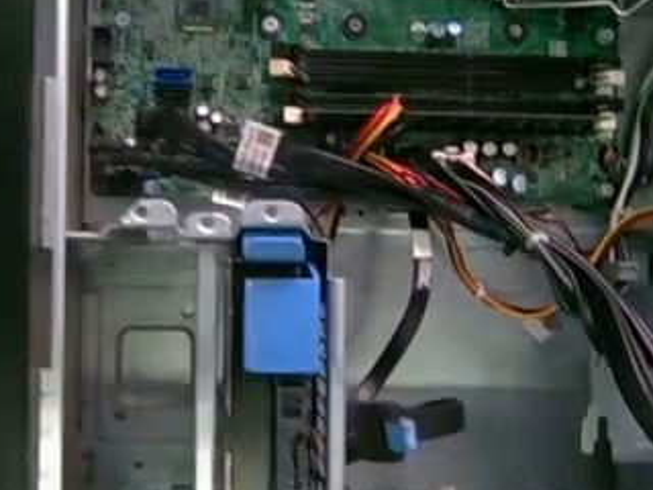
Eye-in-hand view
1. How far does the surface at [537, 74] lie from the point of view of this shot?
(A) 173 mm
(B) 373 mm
B
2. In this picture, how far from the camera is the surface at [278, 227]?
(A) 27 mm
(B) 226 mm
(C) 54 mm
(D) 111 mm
B
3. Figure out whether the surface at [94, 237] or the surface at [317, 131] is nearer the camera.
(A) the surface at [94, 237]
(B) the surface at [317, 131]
A
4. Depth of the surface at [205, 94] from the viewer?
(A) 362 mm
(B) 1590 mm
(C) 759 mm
A
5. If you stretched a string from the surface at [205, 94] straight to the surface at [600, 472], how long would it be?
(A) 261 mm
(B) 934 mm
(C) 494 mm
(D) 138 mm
A
